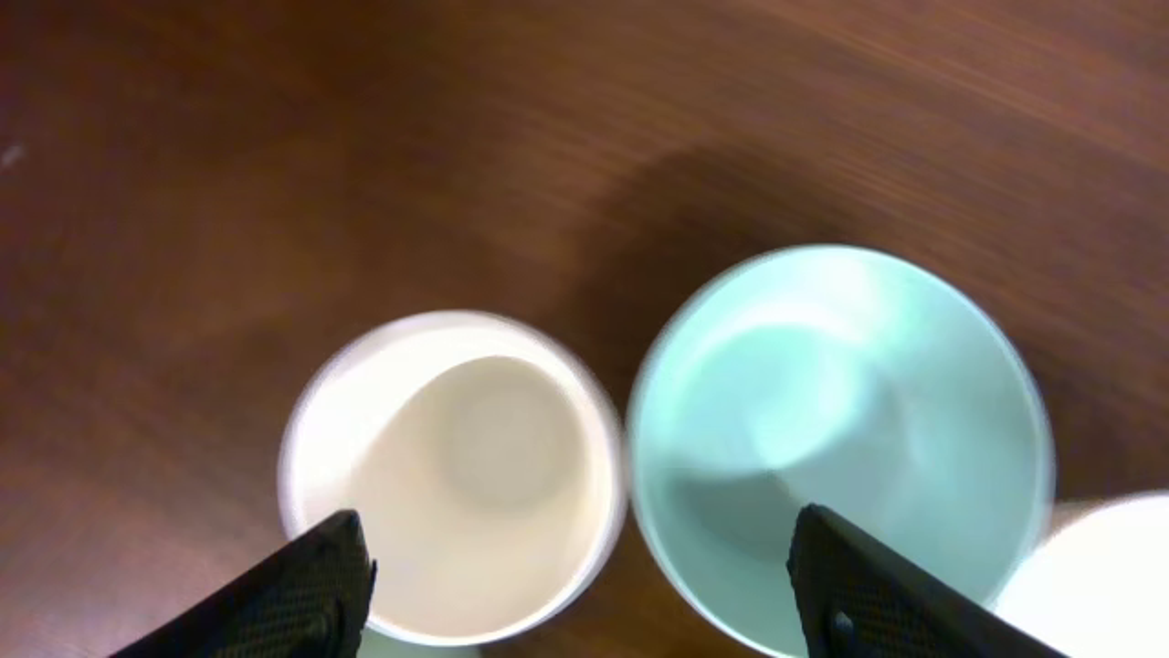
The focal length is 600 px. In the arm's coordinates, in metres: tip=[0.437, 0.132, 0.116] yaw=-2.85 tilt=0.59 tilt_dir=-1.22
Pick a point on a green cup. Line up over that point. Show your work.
Green cup: at (833, 392)
Going straight down, the gripper lands at: (595, 468)
Error right in the picture: about 0.088 m
Error up in the picture: about 0.029 m
Picture right, in the arm's axes = (cos(yaw), sin(yaw)) = (cos(-2.85), sin(-2.85)) = (-0.958, -0.287)
Picture up, in the arm's axes = (-sin(yaw), cos(yaw)) = (0.287, -0.958)
Move = error right * picture right + error up * picture up = 0.088 * (-0.958, -0.287) + 0.029 * (0.287, -0.958) = (-0.076, -0.053) m
New position = tip + move = (0.437, 0.132) + (-0.076, -0.053) = (0.361, 0.079) m
Distance to move = sqrt((-0.076)^2 + (-0.053)^2) = 0.093 m
Lined up already (within 0.02 m)? 0.093 >= 0.02, so no
